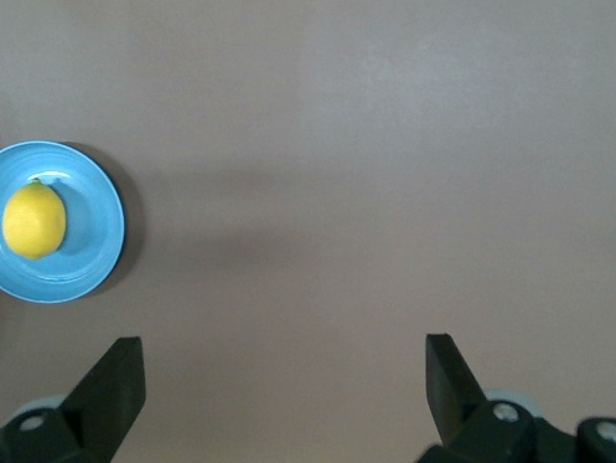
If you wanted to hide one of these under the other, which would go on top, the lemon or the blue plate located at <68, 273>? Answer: The blue plate.
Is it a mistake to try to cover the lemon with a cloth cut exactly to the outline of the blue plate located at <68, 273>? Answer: No.
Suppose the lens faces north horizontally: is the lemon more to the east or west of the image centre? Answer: West.
